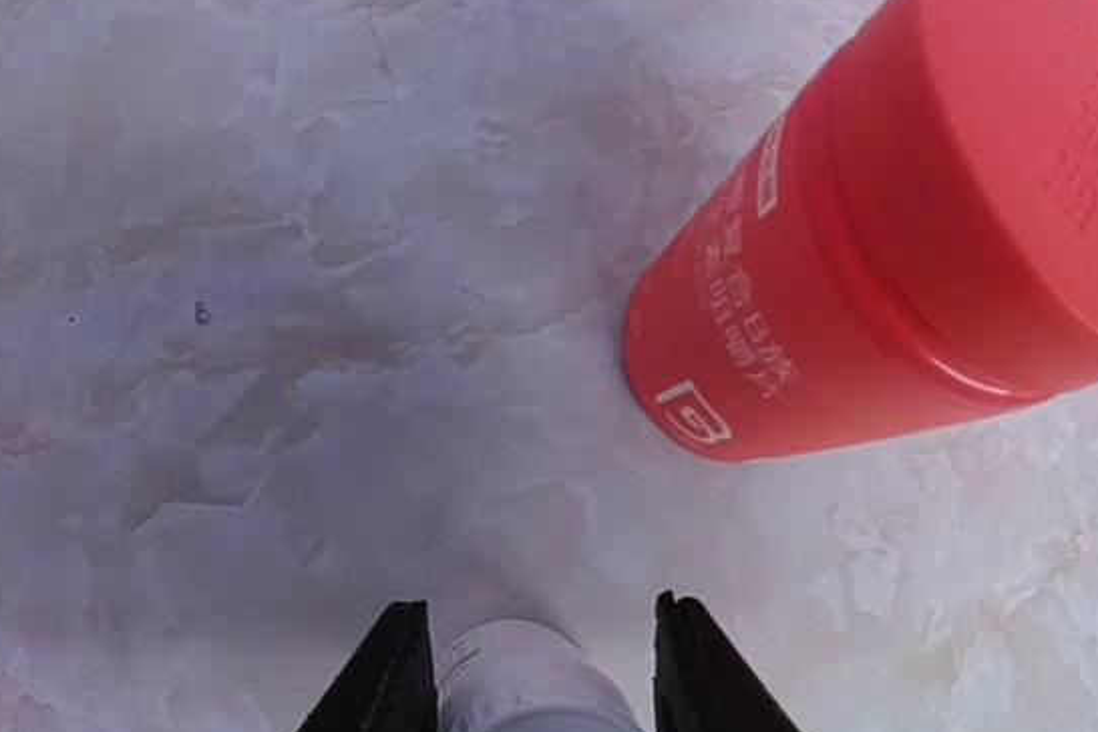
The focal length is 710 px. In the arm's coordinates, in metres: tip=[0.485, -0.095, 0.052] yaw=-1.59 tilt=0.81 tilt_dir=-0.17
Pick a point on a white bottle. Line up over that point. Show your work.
White bottle: at (529, 702)
Going straight down, the gripper lands at: (511, 600)
Gap right in the image: about -0.004 m
Gap up in the image: about -0.007 m
Image right, in the arm's axes = (cos(yaw), sin(yaw)) = (cos(-1.59), sin(-1.59)) = (-0.019, -1.000)
Image up, in the arm's axes = (-sin(yaw), cos(yaw)) = (1.000, -0.019)
Move = gap right * image right + gap up * image up = -0.004 * (-0.019, -1.000) + (-0.007) * (1.000, -0.019) = (-0.007, 0.004) m
New position = tip + move = (0.485, -0.095) + (-0.007, 0.004) = (0.478, -0.091) m
Distance to move = sqrt((-0.007)^2 + 0.004^2) = 0.008 m
Lined up to begin with (within 0.02 m)? 0.008 < 0.02, so yes
